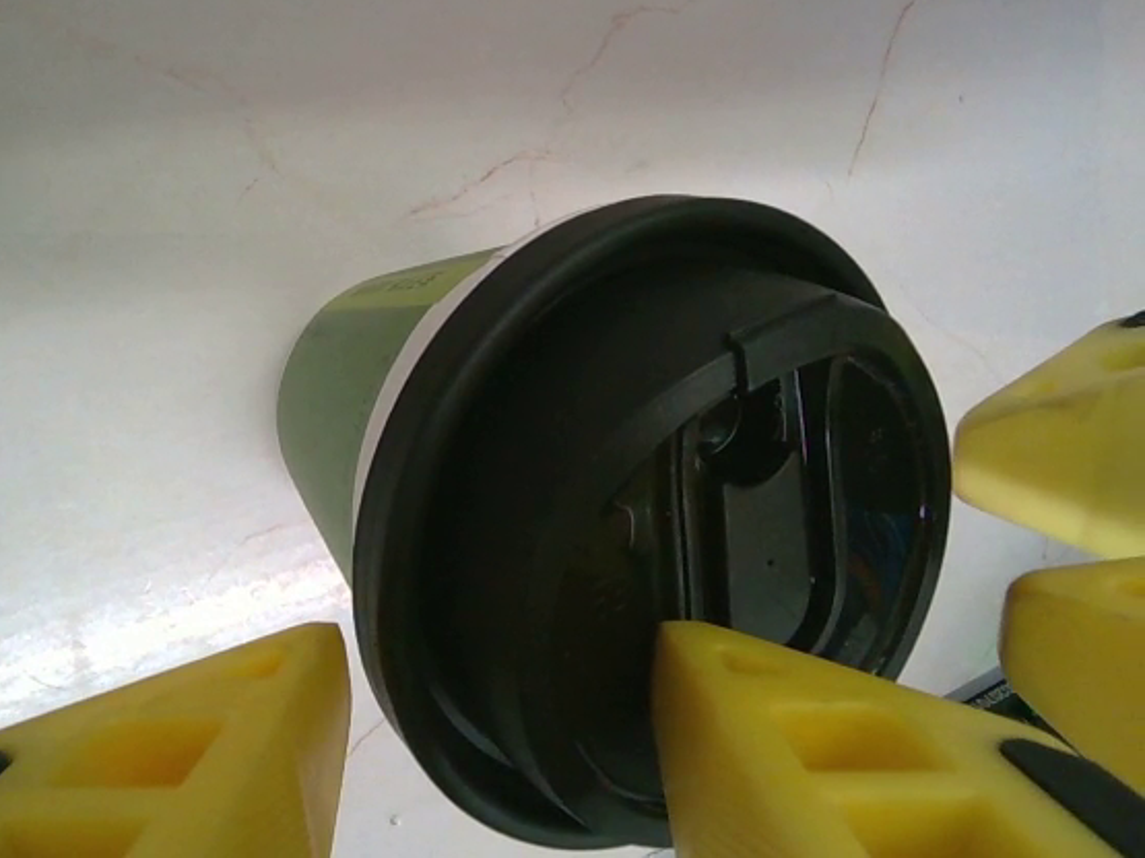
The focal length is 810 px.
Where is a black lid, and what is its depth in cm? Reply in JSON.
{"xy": [675, 419], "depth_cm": 8.3}
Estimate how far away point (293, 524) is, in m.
0.198
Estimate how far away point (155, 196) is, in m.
0.176
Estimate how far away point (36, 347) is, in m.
0.169
